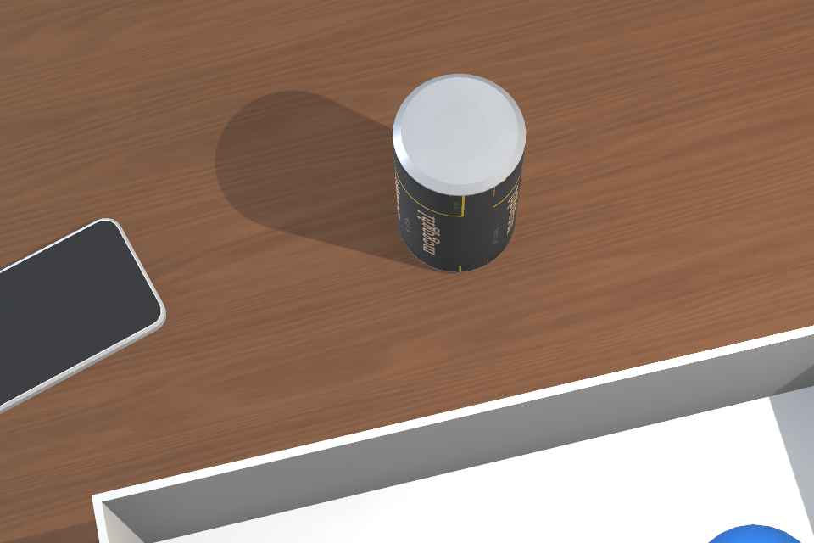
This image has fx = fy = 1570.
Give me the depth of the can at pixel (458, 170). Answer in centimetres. 76.5
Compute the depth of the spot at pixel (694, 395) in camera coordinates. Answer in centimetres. 80.2
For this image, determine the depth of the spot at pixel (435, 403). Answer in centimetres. 85.2
